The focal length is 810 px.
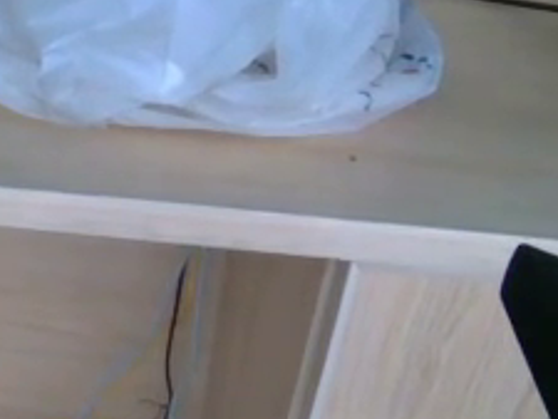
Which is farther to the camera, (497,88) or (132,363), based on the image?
(132,363)

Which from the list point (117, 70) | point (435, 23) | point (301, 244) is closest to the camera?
point (117, 70)

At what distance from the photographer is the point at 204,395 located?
913 mm

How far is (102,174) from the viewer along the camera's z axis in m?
0.322

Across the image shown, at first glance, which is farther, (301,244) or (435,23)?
(435,23)

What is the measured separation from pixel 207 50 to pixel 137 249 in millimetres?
582

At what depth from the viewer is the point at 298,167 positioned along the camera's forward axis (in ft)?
1.150

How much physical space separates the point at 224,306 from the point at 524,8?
1.146 ft

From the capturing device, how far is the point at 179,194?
0.318 metres

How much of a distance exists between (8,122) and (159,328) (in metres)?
0.575

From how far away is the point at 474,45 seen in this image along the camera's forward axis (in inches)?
20.19

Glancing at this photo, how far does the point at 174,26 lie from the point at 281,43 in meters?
0.039

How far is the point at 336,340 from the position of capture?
35.2 cm

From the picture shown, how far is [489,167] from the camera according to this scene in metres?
0.375

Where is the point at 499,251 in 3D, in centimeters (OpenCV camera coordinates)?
(8.3, 1.8, 33.1)

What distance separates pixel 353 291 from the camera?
0.338 m

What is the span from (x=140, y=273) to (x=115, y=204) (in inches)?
22.13

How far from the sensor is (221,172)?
0.337 m

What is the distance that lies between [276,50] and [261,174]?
6.0cm

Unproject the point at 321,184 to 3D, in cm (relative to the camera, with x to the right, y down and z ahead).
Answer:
(1.6, -0.9, 33.9)

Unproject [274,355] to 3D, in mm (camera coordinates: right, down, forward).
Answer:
(-3, 83, 453)

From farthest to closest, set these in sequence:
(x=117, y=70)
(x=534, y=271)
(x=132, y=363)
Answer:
(x=132, y=363) → (x=117, y=70) → (x=534, y=271)
